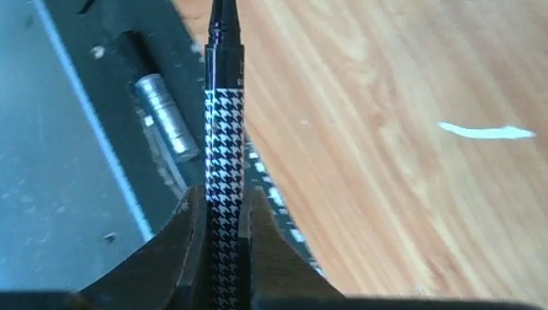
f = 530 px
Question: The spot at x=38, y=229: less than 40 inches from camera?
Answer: yes

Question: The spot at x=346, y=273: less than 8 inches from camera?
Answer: no

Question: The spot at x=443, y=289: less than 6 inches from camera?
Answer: no

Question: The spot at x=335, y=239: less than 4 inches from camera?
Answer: no

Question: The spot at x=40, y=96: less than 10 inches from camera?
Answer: no

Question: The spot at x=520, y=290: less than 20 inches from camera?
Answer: yes

